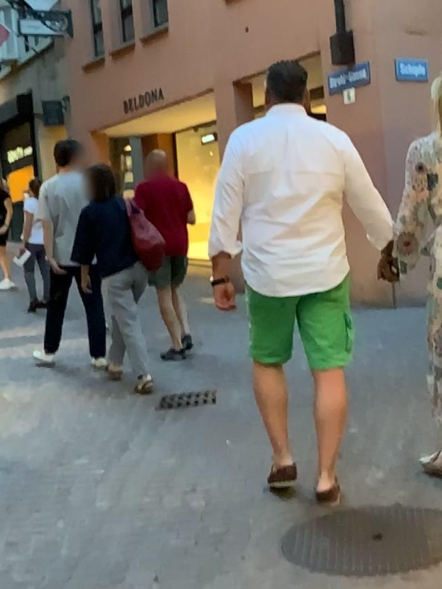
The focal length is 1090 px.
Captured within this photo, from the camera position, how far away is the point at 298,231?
14.0 feet

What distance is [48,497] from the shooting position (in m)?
4.89

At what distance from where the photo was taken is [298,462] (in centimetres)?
456

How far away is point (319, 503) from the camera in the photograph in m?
4.41

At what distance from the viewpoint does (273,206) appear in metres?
4.26

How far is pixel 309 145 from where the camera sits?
14.0 feet
